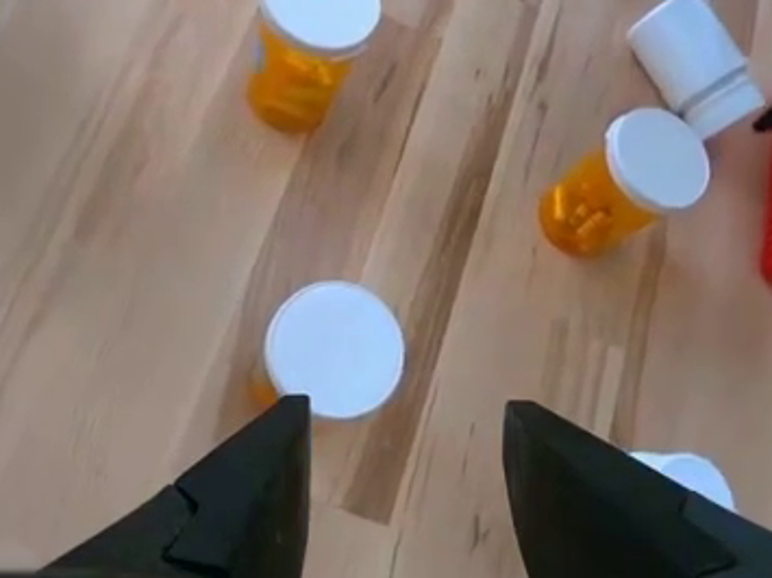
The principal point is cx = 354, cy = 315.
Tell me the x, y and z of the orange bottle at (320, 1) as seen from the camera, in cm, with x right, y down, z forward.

-1.2, -11.6, 25.8

